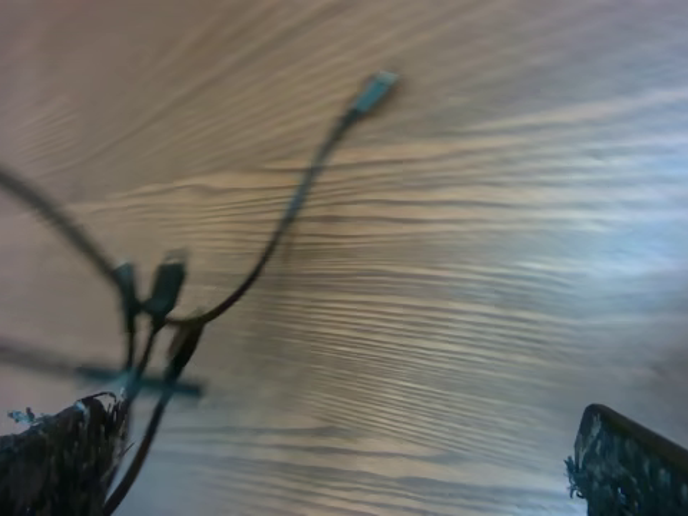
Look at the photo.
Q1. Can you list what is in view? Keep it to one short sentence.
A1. There are several dark cables with connectors, a wood-grain surface, and two dark, worn gripper fingertips at the bottom corners.

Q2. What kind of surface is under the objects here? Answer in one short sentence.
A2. They are on a surface with a wood-grain pattern.

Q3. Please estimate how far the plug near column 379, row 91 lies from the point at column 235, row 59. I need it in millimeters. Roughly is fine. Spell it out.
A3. One hundred thirty-one millimetres.

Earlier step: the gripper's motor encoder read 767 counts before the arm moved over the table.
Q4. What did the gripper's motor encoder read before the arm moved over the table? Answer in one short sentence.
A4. The gripper's motor encoder read 767 counts.

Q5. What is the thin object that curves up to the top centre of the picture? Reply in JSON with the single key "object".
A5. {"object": "cable"}

